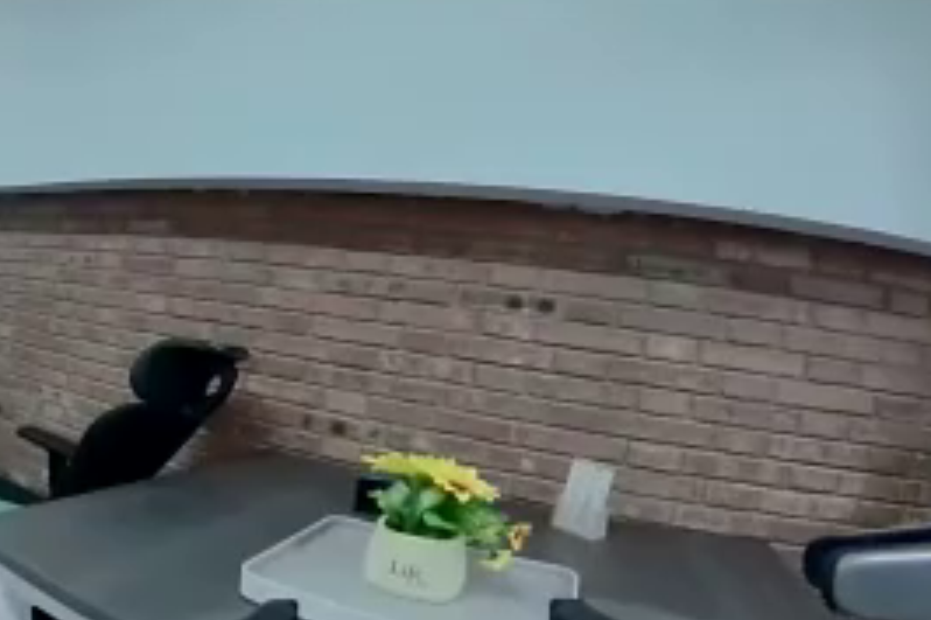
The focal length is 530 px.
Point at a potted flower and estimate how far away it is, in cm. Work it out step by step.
Pixel: (435, 509)
Endpoints: (376, 527), (526, 527)
Apparent size = 526 - 376 = 150 px
Actual size ≈ 18.1 cm
Distance = focal length * actual size / apparent size = 530 * 18.1 / 150 = 64.0 cm
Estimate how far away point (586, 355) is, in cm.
111.1
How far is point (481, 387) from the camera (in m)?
1.173
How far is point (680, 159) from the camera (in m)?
0.942
